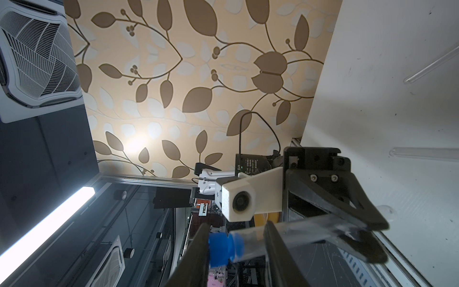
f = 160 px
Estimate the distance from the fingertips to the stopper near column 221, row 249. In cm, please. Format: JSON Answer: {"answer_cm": 1.2}
